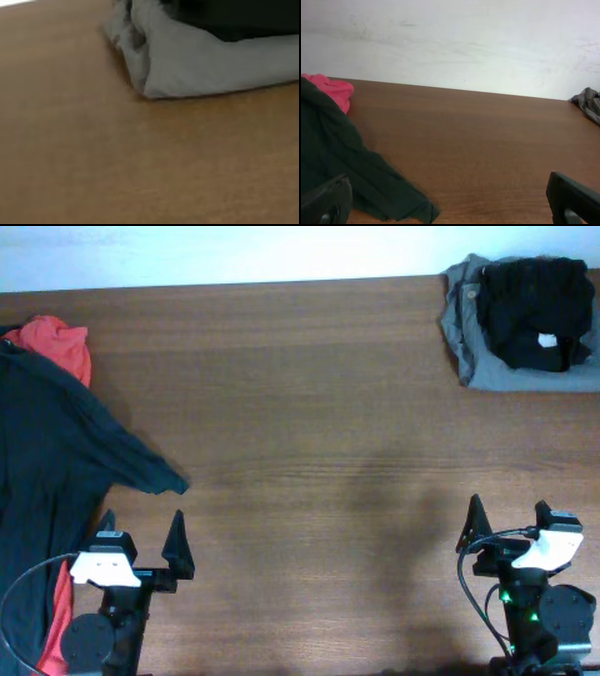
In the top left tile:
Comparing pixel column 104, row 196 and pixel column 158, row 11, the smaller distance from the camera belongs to pixel column 104, row 196.
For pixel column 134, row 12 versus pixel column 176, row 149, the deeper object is pixel column 134, row 12.
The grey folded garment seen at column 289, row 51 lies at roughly 39.2 cm from the camera.
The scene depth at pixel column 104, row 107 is 41.0 cm.
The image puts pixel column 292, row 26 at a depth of 39.8 cm.
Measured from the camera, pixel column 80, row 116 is 40.4 cm away.
